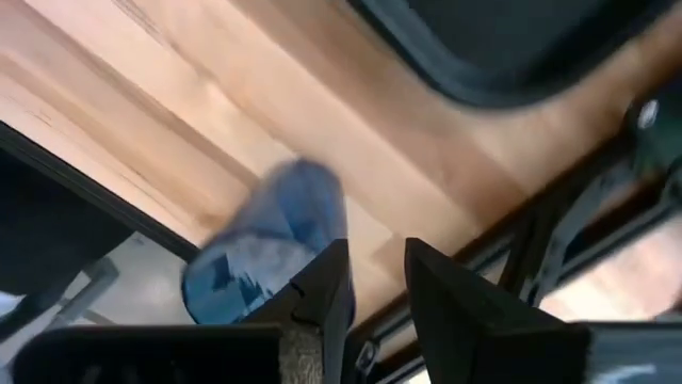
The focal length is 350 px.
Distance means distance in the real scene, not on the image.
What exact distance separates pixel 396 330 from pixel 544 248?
6.06 inches

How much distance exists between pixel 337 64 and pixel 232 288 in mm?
151

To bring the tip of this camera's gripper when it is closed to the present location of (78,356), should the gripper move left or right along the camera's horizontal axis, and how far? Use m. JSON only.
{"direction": "left", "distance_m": 0.038}

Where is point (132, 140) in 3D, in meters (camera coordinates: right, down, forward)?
(-0.165, -0.041, 0.263)

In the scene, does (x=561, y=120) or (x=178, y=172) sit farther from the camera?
(x=178, y=172)

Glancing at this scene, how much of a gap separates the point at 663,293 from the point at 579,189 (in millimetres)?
139

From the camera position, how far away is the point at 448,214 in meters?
0.273

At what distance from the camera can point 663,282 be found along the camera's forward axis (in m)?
0.272

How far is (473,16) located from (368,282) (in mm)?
222

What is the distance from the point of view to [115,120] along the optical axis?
0.256 m

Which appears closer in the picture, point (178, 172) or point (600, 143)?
point (600, 143)

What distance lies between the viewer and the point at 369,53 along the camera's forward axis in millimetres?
222

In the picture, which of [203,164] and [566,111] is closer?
[566,111]

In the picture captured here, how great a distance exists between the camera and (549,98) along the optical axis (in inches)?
8.19

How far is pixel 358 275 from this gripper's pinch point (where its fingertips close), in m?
0.208

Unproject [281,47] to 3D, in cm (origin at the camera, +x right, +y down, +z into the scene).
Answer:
(-4.3, -9.5, 22.3)

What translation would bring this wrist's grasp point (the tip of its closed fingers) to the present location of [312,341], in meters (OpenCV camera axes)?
(-0.016, 0.003, -0.059)

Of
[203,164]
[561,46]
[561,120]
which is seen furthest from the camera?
[203,164]

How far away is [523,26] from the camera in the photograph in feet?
0.681

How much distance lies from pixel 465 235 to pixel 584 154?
102 millimetres

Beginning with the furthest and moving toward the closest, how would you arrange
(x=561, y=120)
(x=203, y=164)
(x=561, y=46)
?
(x=203, y=164), (x=561, y=120), (x=561, y=46)

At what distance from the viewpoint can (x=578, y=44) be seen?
0.208 m

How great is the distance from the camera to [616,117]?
0.229m

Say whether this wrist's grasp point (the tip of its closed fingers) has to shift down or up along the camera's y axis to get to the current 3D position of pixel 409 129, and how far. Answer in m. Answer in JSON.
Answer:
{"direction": "up", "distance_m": 0.063}

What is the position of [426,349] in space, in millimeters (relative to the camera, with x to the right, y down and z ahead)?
(19, 38, 83)

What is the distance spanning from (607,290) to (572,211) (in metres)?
0.105

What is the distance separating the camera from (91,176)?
0.281 metres
